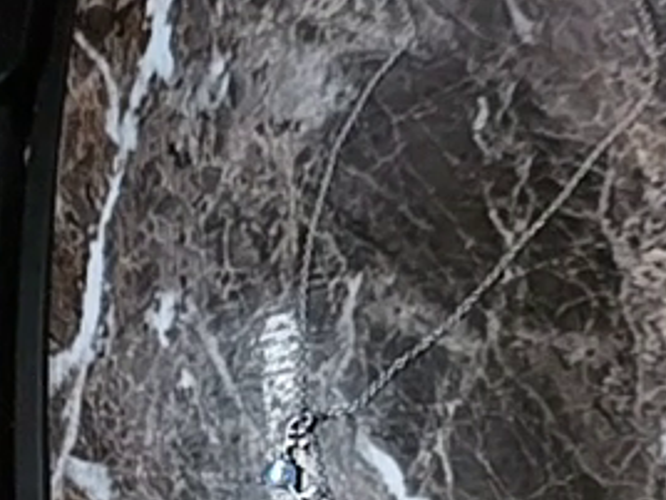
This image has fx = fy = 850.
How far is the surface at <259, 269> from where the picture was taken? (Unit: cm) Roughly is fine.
19
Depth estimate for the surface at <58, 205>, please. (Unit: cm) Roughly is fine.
22
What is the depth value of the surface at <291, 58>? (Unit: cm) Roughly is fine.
21
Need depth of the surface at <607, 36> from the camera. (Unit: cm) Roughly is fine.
19
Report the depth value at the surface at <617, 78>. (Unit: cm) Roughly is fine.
18
